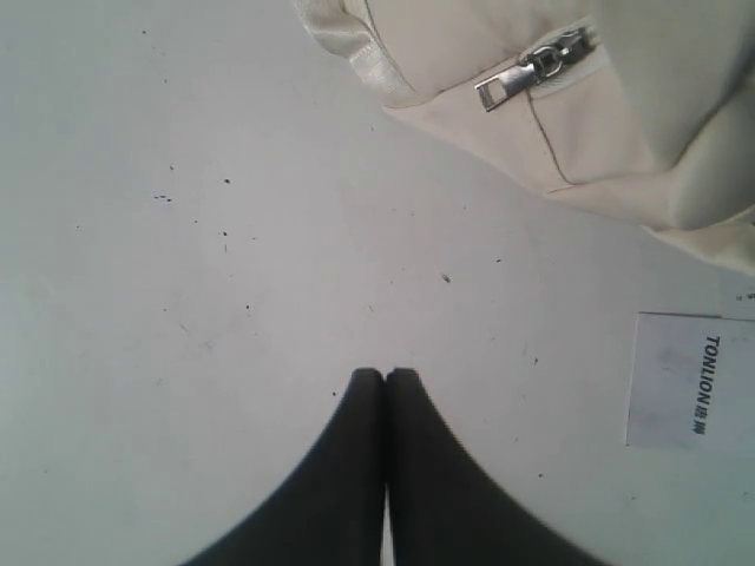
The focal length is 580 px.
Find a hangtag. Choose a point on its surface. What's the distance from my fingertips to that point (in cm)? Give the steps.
Where the fingertips would meet: at (383, 412), depth ≈ 12.0 cm
Hangtag: at (690, 380), depth ≈ 28.2 cm
Forward = object depth - fingertip depth = 28.2 - 12.0 = 16.2 cm
Right of the fingertips ≈ 15.0 cm
Down from the fingertips ≈ 2.7 cm
Straight-line distance = √(forward² + right² + down²) = √(16.2² + 15.0² + 2.7²) = 22.2 cm
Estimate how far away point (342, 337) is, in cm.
30.1
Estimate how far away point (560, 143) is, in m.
0.195
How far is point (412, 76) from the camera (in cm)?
22.3
